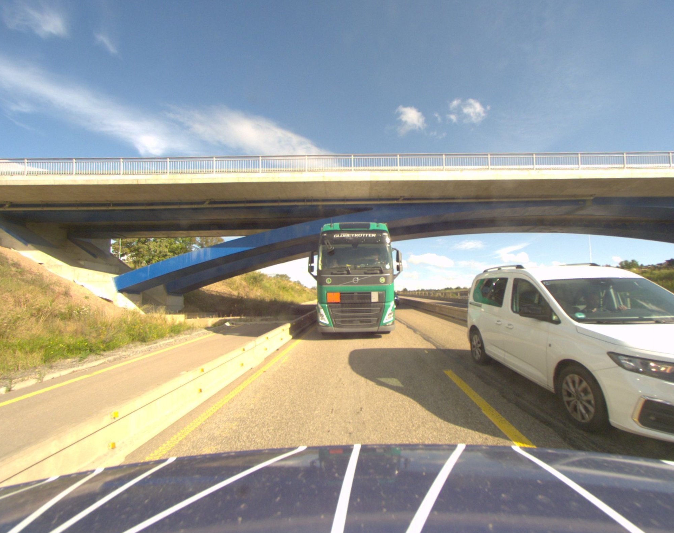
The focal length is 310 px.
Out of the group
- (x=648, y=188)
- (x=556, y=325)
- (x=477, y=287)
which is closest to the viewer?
(x=556, y=325)

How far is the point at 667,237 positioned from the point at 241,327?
1306 inches

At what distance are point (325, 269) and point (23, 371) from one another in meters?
7.51

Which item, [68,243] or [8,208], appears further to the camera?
[68,243]

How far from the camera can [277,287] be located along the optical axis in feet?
146

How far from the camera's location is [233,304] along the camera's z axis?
102 ft

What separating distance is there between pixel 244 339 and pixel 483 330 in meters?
8.32

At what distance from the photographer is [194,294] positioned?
30.9m

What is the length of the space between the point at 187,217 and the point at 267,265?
652 cm

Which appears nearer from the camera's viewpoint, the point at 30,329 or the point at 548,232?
the point at 30,329

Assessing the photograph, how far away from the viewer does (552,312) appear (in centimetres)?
518

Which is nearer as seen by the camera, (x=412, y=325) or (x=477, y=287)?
(x=477, y=287)

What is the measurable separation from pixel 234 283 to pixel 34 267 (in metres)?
19.0

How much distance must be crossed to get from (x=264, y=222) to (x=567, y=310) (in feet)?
70.6

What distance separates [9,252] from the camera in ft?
61.8

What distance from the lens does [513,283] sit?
506 centimetres

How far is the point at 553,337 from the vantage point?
3.61m

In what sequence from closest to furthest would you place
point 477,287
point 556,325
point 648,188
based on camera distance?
point 556,325 → point 477,287 → point 648,188

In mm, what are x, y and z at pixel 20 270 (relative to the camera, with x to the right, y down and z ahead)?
(-16220, 277, 17122)

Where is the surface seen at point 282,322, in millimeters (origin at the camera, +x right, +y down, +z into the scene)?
(-2582, 2781, 15097)

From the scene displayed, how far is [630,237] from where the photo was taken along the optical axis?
973 inches

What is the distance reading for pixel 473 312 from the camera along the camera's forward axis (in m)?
5.85

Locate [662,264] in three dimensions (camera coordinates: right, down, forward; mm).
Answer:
(57620, -256, 50570)
